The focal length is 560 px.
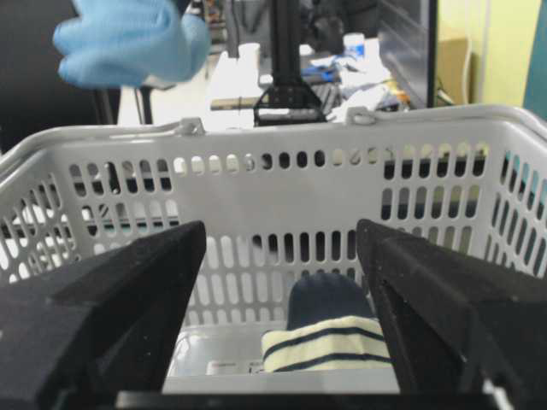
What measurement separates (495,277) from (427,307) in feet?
0.042

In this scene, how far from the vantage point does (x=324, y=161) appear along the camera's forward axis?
17.26 inches

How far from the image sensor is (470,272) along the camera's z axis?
0.101 metres

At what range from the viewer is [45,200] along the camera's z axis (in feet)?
1.384

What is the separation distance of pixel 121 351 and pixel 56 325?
0.040m

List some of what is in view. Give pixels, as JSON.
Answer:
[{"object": "basket", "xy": [282, 183]}]

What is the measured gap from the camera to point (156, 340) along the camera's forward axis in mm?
124

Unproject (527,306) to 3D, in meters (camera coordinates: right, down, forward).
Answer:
(0.039, 0.014, 0.084)

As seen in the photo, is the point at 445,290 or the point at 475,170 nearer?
the point at 445,290

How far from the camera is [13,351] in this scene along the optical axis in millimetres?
79

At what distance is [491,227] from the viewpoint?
0.467m

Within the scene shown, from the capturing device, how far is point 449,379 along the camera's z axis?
0.115 metres

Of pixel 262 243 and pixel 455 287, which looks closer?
pixel 455 287

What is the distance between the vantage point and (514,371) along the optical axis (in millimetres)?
76

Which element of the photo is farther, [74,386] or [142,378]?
[142,378]

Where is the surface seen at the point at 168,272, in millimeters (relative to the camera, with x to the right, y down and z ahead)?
(-22, 13, 123)

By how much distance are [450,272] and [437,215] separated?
38.4 centimetres

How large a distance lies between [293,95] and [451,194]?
0.436 metres
